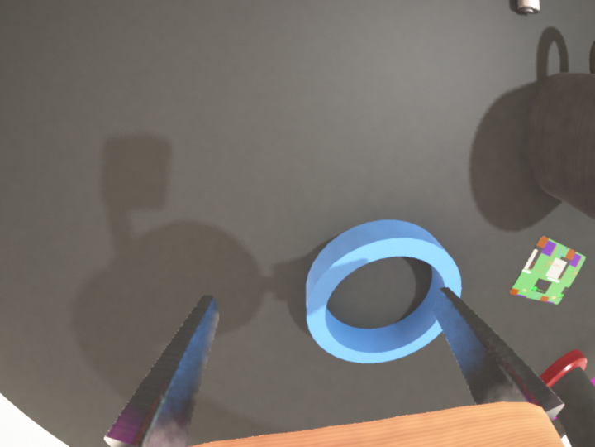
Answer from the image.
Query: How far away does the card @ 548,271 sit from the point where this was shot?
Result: 0.184 meters
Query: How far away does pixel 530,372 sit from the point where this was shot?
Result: 0.053 meters
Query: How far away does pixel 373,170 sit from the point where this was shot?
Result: 0.156 meters
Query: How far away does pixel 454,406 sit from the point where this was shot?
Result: 0.258 meters
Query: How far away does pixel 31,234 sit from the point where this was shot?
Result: 0.176 meters
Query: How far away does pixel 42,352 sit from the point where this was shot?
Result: 0.242 meters
